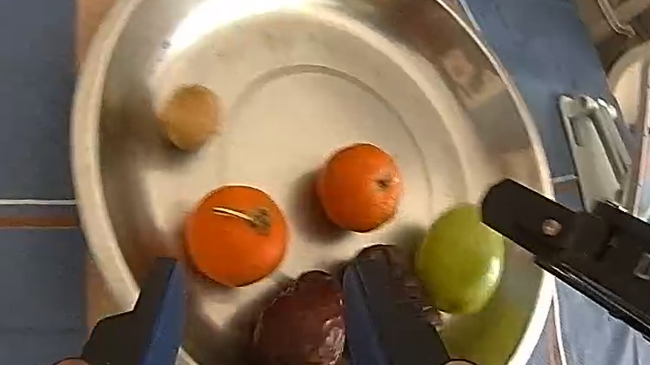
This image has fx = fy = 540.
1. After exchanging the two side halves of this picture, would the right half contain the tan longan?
Yes
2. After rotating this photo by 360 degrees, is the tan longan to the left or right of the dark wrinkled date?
Left
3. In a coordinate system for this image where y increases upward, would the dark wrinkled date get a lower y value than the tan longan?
Yes
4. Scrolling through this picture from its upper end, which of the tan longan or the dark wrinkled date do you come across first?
The tan longan
